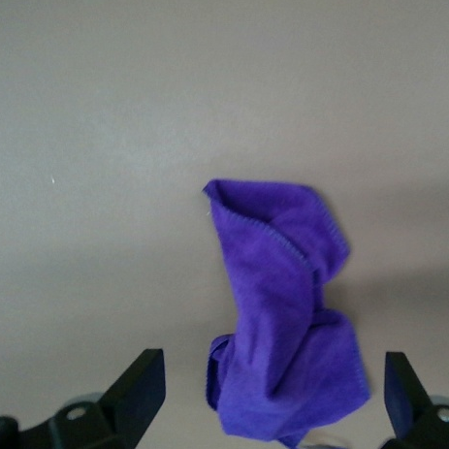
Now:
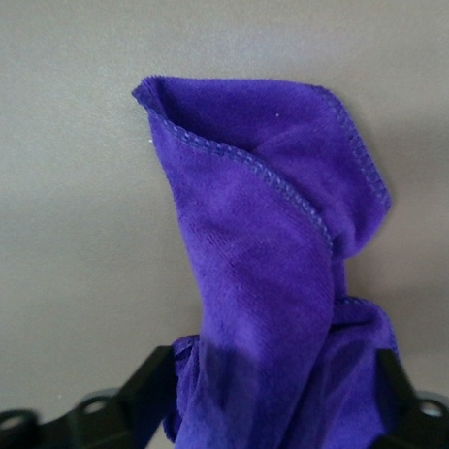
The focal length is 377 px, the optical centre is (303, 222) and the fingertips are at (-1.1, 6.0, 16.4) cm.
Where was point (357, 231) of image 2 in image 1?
[328, 268]
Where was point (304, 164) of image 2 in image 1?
[298, 229]
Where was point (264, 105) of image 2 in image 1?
[275, 196]
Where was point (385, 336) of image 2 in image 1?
[347, 331]
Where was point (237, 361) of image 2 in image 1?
[259, 337]
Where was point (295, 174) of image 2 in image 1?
[292, 235]
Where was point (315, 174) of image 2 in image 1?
[304, 235]
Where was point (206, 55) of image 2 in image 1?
[242, 167]
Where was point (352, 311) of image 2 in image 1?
[326, 317]
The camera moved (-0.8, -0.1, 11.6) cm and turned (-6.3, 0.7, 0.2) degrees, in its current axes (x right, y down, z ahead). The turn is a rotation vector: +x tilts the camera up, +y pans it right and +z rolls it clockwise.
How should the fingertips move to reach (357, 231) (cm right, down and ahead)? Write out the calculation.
Same point in image 1: (328, 268)
Lens distortion: small
With the camera's turn undone = (328, 268) rotated by (6.3, -0.7, -0.2) degrees = (323, 226)
Disparity in x = 323 - 357 = -34 px
Pixels from centre = 323 - 303 = 20 px
Depth = (focal length * move right - pixels from centre * move ahead) / disparity = (377 * (-0.8) - 20 * 11.6) / (-34) = (-301.6 - 232) / (-34) = -533.6 / (-34) = 15.7 cm
Right of the camera = (x - centre x) * depth / focal length = (357 - 303) * 15.7 / 377 = 2.2 cm
Down from the camera = (y - centre y) * depth / focal length = (231 - 222) * 15.7 / 377 = 0.4 cm
Offset = (right, down, depth) - fingertips = (2.2, 0.4, 15.7) - (-1.1, 6.0, 16.4) = (3.3, -5.6, -0.7) cm
Between the fingers? no
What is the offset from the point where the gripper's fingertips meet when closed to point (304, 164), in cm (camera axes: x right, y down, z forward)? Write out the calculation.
Same point in image 1: (298, 229)
Lens distortion: small
With the camera's turn undone = (298, 229) rotated by (6.3, -0.7, -0.2) degrees = (293, 187)
Disparity in y = 187 - 164 = 23 px
Pixels from centre = 187 - 222 = -35 px
Depth = (focal length * move down - pixels from centre * move ahead) / disparity = (377 * (-0.1) - (-35) * 11.6) / 23 = (-37.7 - (-406)) / 23 = 368.3 / 23 = 16.0 cm
Right of the camera = (x - centre x) * depth / focal length = (304 - 303) * 16.0 / 377 = 0.0 cm
Down from the camera = (y - centre y) * depth / focal length = (164 - 222) * 16.0 / 377 = -2.5 cm
Offset = (right, down, depth) - fingertips = (0.0, -2.5, 16.0) - (-1.1, 6.0, 16.4) = (1.1, -8.5, -0.4) cm
Between the fingers? no
